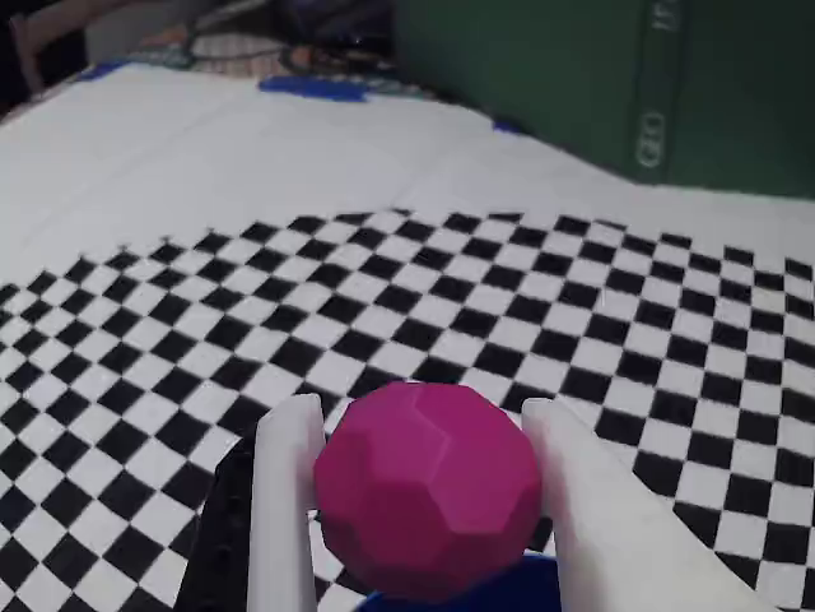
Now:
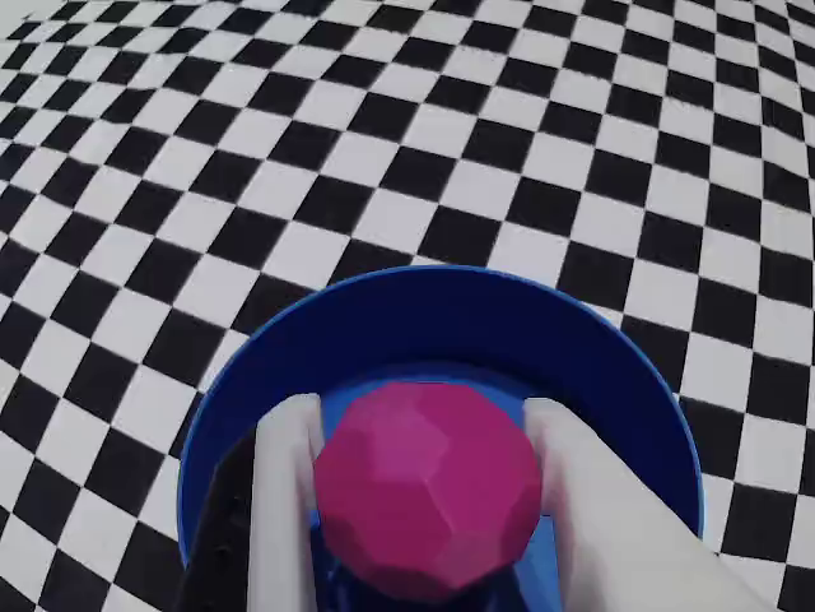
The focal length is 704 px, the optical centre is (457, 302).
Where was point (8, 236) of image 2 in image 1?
[123, 466]
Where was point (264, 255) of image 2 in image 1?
hidden
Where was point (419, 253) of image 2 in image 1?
hidden
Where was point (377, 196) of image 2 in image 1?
hidden
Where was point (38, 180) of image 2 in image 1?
[152, 423]
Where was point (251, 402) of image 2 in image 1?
out of view
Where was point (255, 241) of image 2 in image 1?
hidden
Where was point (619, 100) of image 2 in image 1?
[662, 405]
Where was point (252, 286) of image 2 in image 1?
hidden
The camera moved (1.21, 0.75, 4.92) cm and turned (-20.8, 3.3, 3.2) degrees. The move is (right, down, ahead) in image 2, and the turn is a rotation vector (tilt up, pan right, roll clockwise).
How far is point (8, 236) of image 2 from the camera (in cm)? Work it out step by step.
Match in image 1: (123, 466)
Lens distortion: too large to triangulate
Estimated depth ≈ 19.5 cm
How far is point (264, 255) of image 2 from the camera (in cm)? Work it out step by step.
Match in image 1: hidden, so can't triangulate
Estimated depth ≈ 19.6 cm
